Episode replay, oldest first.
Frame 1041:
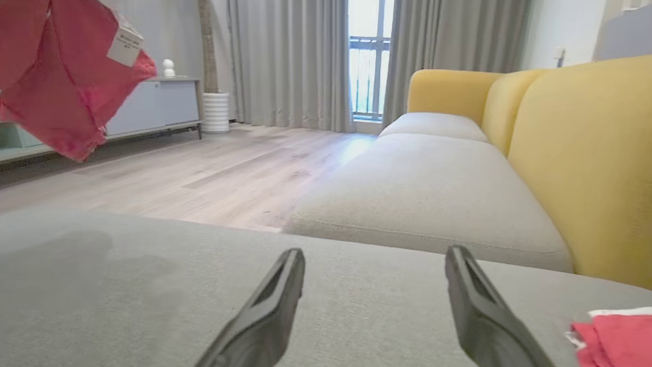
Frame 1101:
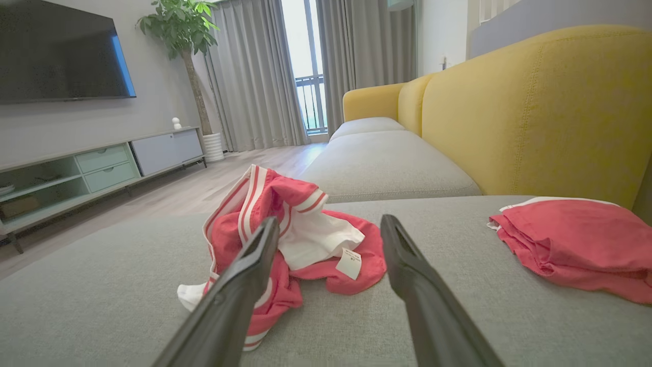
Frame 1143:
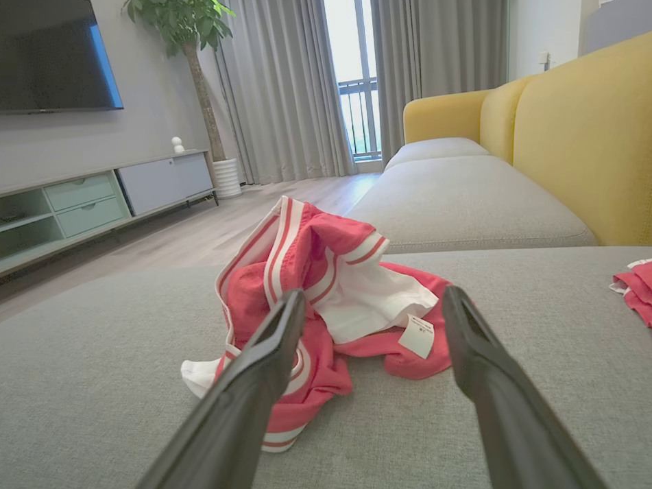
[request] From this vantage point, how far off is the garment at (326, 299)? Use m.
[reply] Around 0.27 m.
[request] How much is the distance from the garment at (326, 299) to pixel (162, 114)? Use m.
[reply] I'd say 3.50 m.
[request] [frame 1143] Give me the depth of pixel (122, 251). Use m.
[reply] Close to 2.30 m.
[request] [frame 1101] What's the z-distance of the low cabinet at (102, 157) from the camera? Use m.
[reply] Close to 1.90 m.
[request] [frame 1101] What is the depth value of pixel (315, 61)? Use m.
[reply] Approximately 3.62 m.
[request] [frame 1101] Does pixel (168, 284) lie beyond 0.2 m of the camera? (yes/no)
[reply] Yes.
